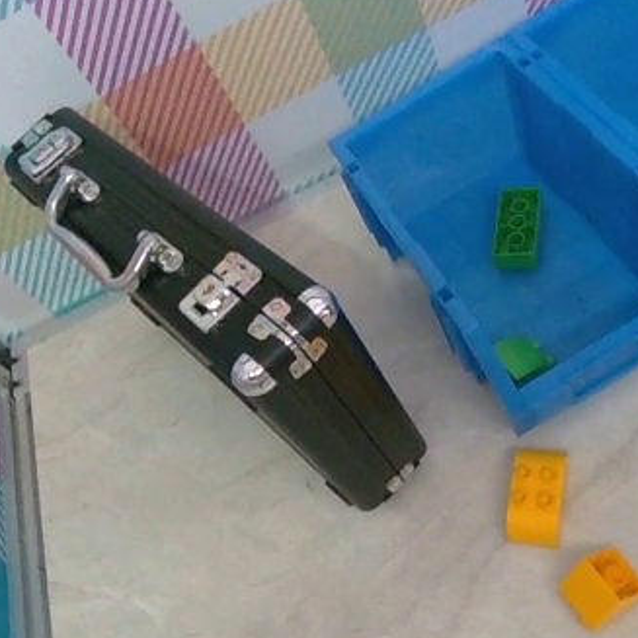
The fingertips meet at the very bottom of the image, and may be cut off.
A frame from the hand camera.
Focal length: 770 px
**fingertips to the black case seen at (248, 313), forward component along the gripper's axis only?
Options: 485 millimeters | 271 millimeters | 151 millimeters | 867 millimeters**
271 millimeters

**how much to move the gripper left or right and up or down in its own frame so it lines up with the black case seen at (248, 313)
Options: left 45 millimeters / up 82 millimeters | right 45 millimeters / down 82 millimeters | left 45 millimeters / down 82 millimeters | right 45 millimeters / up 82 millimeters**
left 45 millimeters / down 82 millimeters

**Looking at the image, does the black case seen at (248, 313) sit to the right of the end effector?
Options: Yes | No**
No

